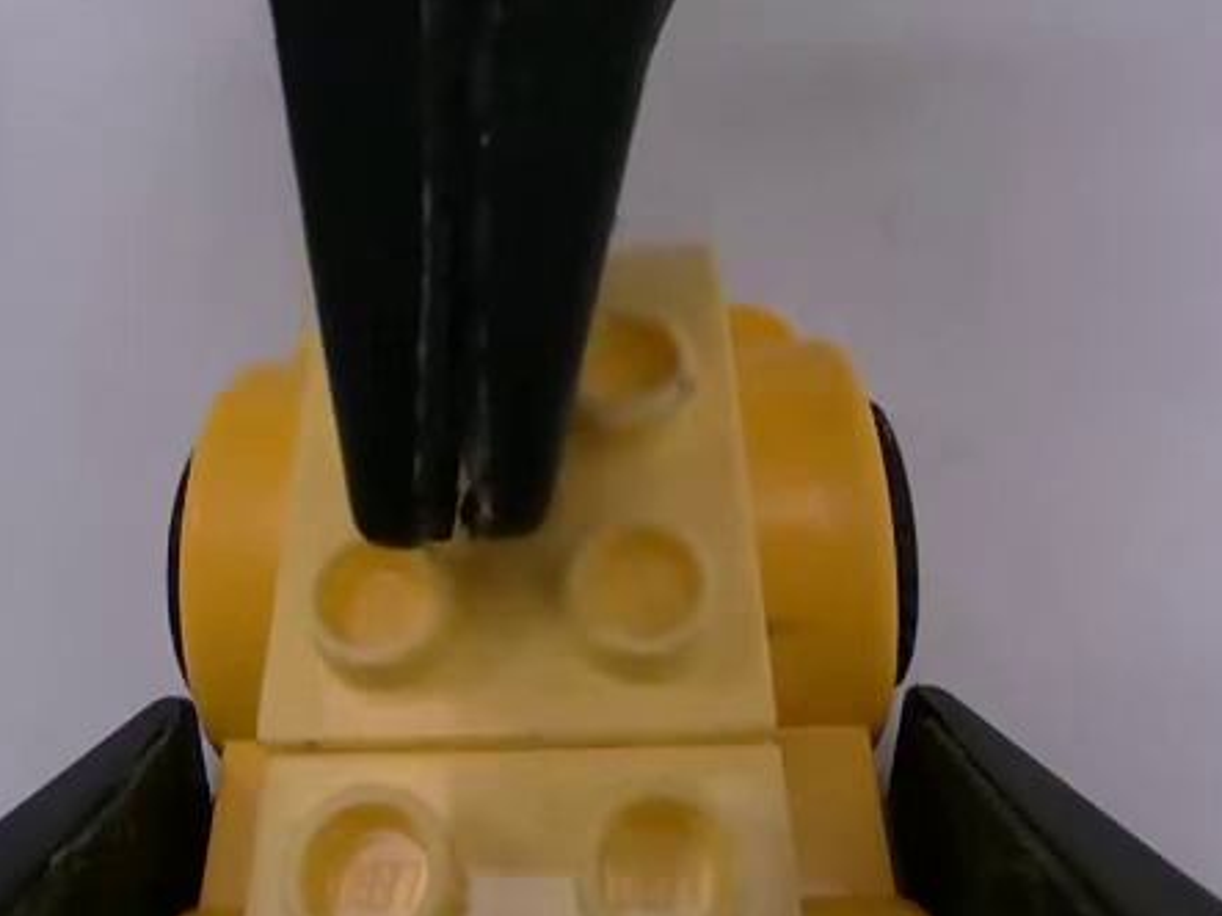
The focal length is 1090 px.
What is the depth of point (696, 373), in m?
0.077
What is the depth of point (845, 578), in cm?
7.9
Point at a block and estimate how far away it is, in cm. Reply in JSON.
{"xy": [594, 878], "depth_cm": 6.1}
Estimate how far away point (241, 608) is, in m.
0.081
